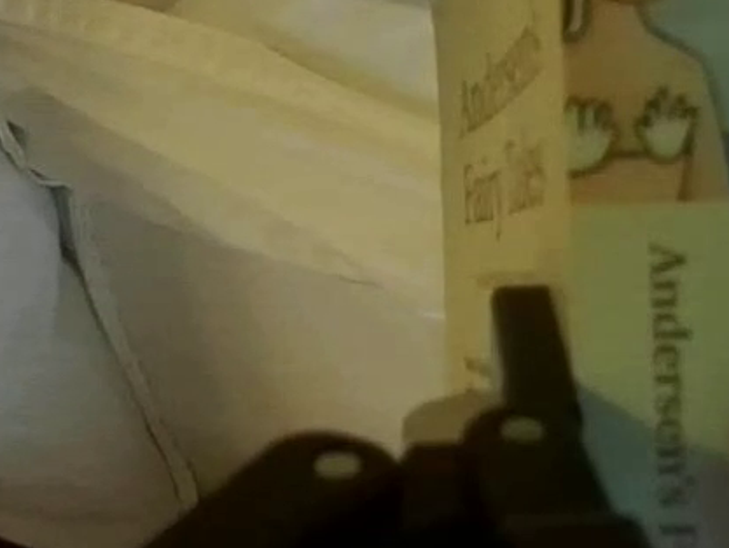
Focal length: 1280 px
Give the depth of the book near 624,189 relative to the camera.
(A) 140mm
(B) 238mm
(C) 406mm
Answer:
A
i need the depth for the spot at pixel 520,419
(A) 129mm
(B) 73mm
(C) 228mm
(D) 42mm
Answer:
A
Which is closest to the camera between the spot at pixel 402,9 and the spot at pixel 717,226?
(A) the spot at pixel 402,9
(B) the spot at pixel 717,226
Answer:
B
In the actual world, the book near 624,189 is how far from the spot at pixel 327,228?
(A) 727mm
(B) 369mm
Answer:
B
